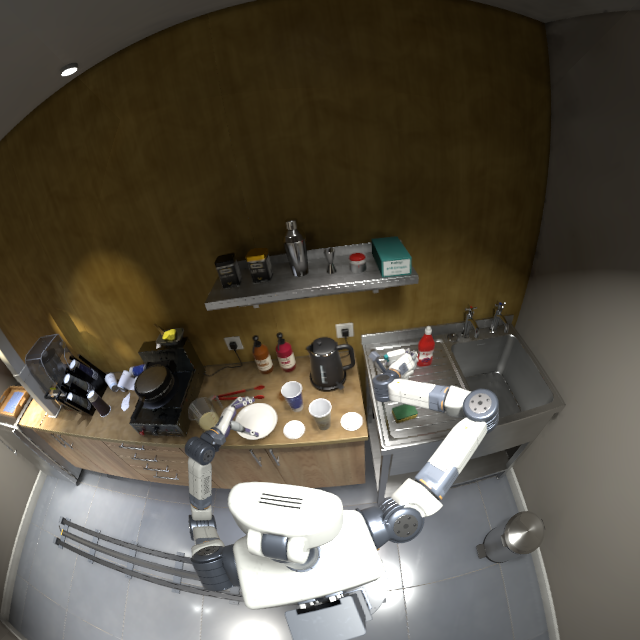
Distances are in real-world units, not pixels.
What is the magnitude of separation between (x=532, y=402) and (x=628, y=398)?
0.592 meters

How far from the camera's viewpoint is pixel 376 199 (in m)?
1.077

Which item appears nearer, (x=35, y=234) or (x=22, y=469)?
(x=35, y=234)

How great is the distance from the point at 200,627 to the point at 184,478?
1.039m

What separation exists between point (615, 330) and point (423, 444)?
0.898 m

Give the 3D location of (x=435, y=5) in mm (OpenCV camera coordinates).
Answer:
(420, -1144, 570)

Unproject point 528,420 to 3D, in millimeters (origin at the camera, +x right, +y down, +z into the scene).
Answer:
(906, 437, 1010)

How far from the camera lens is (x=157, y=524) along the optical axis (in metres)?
1.549

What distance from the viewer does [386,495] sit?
147.8 centimetres

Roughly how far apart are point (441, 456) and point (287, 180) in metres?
1.027

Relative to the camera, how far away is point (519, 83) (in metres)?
0.725

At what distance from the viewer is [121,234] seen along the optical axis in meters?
1.099

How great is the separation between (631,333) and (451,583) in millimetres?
1573

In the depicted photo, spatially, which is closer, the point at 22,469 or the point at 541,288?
the point at 541,288

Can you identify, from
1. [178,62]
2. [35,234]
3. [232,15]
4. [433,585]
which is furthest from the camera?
[433,585]

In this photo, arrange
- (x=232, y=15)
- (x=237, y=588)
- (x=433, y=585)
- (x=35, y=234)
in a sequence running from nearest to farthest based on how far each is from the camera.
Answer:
(x=232, y=15) → (x=35, y=234) → (x=433, y=585) → (x=237, y=588)

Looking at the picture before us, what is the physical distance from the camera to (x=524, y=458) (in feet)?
4.500

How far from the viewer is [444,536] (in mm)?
1345

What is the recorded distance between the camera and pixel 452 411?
2.323 feet

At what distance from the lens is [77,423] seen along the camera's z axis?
4.283ft

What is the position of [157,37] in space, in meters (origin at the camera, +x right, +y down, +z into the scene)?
(-0.601, -1.045, 0.610)

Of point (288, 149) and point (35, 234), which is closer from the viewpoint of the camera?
point (288, 149)

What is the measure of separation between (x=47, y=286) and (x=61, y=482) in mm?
2008
